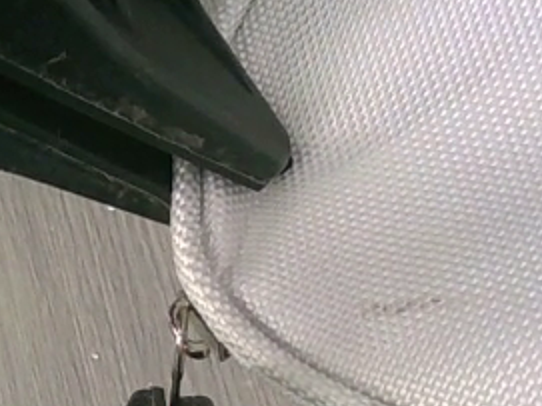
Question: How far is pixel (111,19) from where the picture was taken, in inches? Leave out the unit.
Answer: 4

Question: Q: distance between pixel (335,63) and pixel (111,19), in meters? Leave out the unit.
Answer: 0.06

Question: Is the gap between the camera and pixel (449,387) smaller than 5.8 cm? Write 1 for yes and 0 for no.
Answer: 0

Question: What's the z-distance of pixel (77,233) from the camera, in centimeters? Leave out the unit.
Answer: 26

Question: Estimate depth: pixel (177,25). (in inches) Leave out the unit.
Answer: 5

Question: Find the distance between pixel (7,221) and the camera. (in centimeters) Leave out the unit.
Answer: 28

